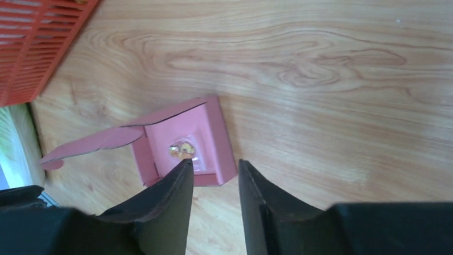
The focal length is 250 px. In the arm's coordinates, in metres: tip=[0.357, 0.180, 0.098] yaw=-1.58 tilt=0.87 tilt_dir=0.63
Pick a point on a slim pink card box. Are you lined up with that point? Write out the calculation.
Slim pink card box: pixel (192, 119)
Spot straight below the gripper: (267, 138)
Offset right in the image ≈ -0.084 m
Offset up in the image ≈ 0.010 m
Image right, in the arm's axes = (cos(yaw), sin(yaw)) = (cos(-1.58), sin(-1.58)) = (-0.009, -1.000)
Image up, in the arm's axes = (-sin(yaw), cos(yaw)) = (1.000, -0.009)
Move = offset right × image right + offset up × image up = -0.084 × (-0.009, -1.000) + 0.010 × (1.000, -0.009) = (0.011, 0.084) m
New position = tip + move = (0.357, 0.180) + (0.011, 0.084) = (0.368, 0.264) m
Length of the move = √(0.011² + 0.084²) = 0.085 m
Lined up (within 0.02 m)? 0.085 ≥ 0.02, so no
